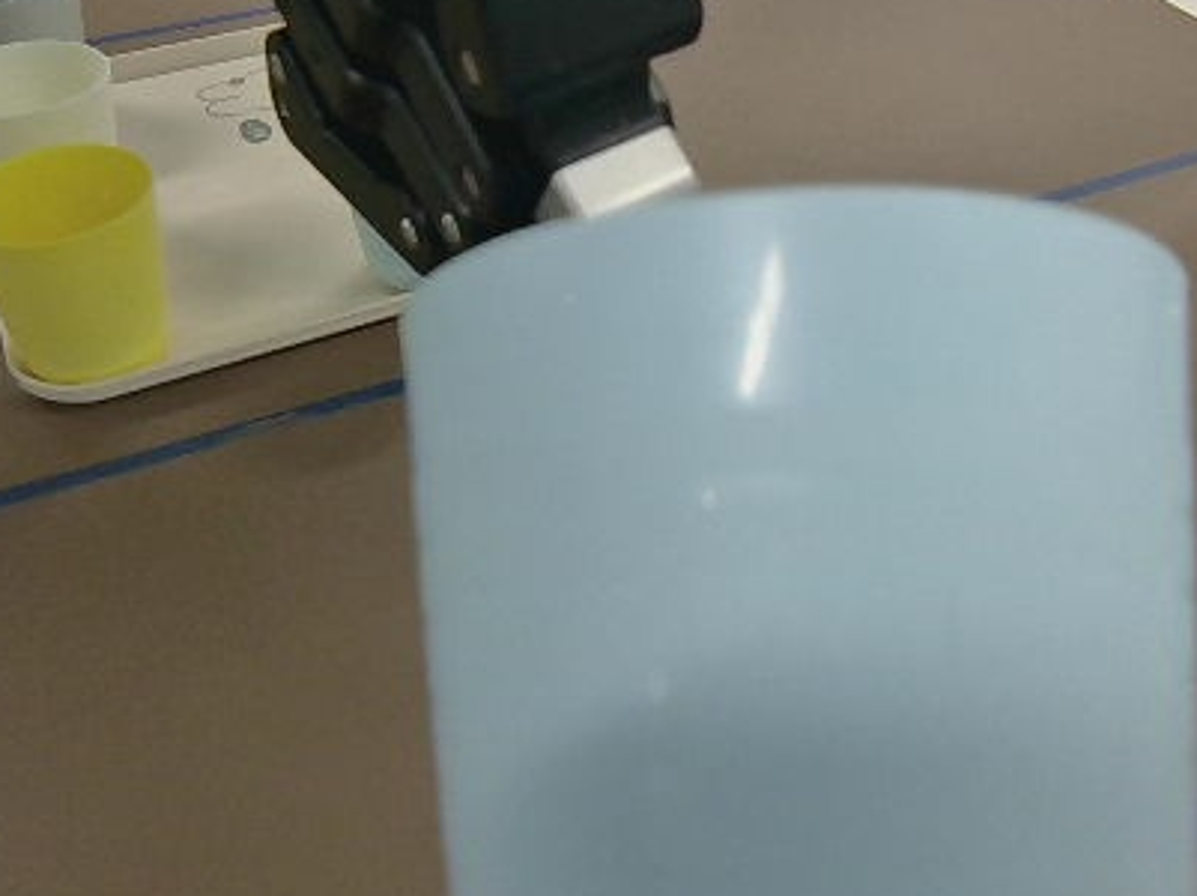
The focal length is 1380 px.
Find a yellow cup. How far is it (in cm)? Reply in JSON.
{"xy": [37, 264], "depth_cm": 52.6}
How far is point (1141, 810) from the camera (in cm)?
10.7
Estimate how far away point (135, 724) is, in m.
0.442
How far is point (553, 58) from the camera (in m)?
0.180
